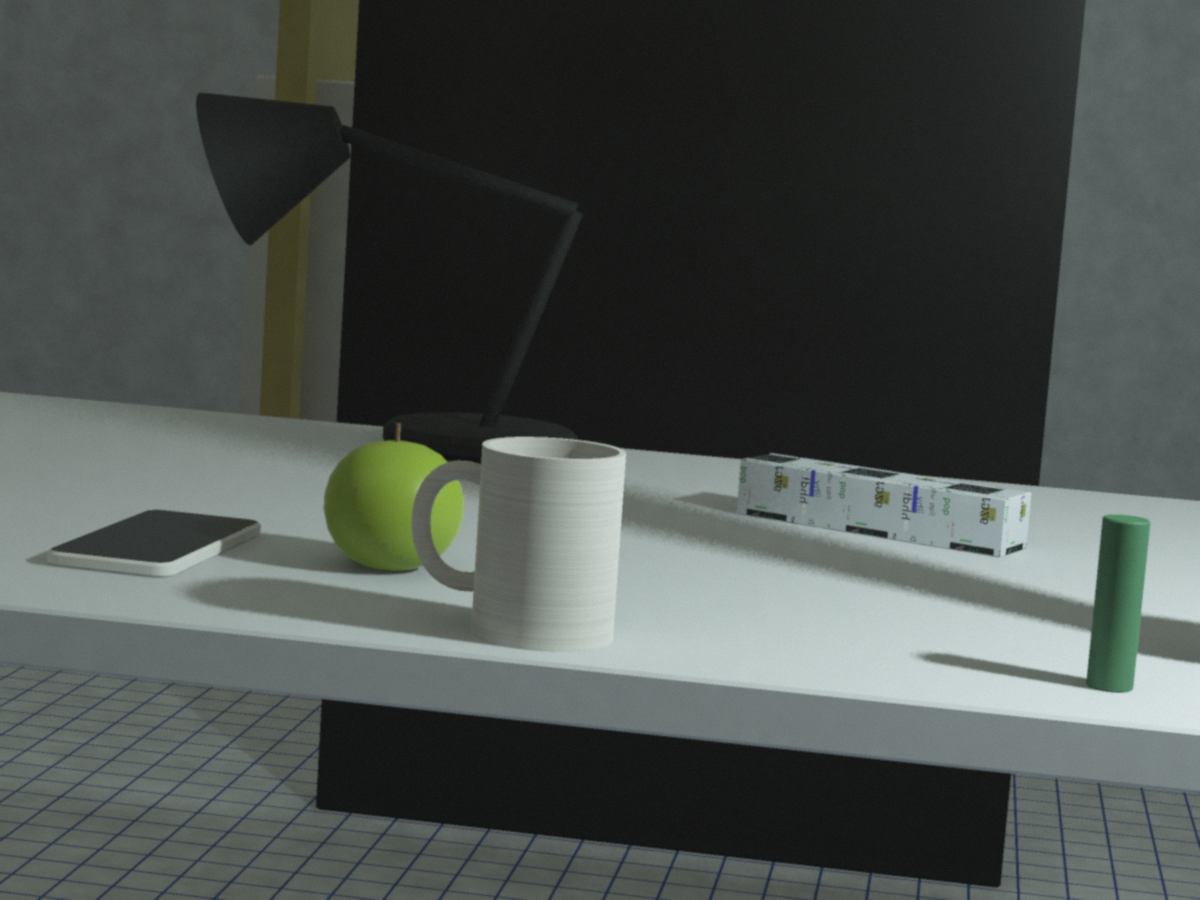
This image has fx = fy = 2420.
Of pixel x=278, y=331 and pixel x=847, y=488, the one nearer the lens is pixel x=847, y=488.
The cylinder at pixel x=1118, y=603 and the mug at pixel x=536, y=541 are 0.9 ft apart.
Comparing the mug at pixel x=536, y=541 with the box at pixel x=885, y=504, the object at greater depth is the box.
Measured from the camera, pixel x=868, y=250 sits behind the phone at pixel x=154, y=543 by 4.6 ft.
Pixel x=241, y=795 sits deeper in the scene than pixel x=976, y=583, by 5.1 ft.
From the lens, the cylinder at pixel x=1118, y=603 is about 3.8 ft away.
Given pixel x=431, y=215 and pixel x=1176, y=83, the farther one from the lens is pixel x=1176, y=83.
